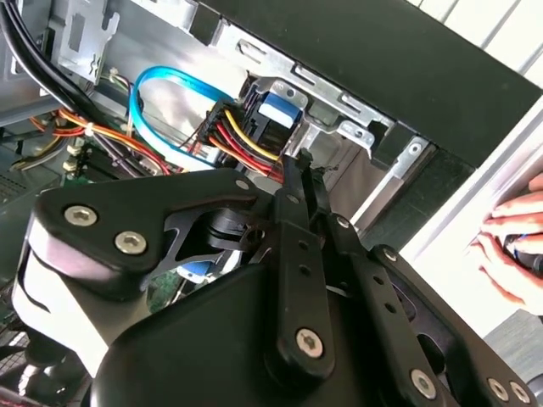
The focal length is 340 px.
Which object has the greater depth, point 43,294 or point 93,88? point 93,88
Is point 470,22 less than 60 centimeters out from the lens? yes
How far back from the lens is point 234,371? 6.0 centimeters
